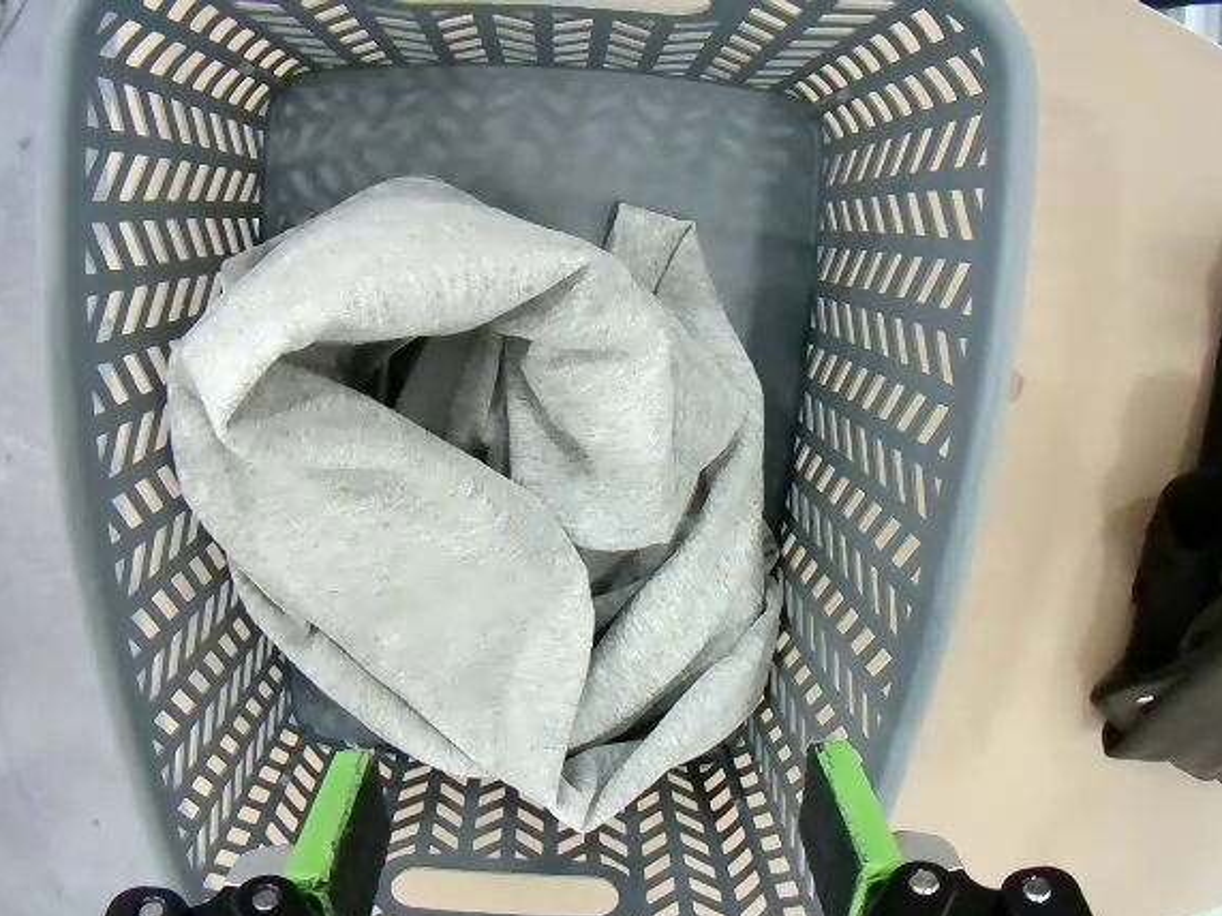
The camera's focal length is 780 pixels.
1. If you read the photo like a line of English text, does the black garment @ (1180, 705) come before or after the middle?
after
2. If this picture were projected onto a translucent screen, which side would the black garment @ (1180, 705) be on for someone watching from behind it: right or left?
left
